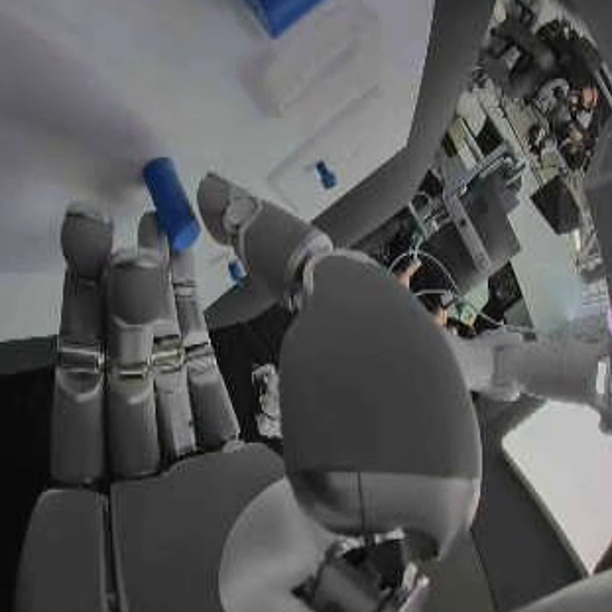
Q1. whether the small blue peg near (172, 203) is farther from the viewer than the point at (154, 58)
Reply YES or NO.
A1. YES

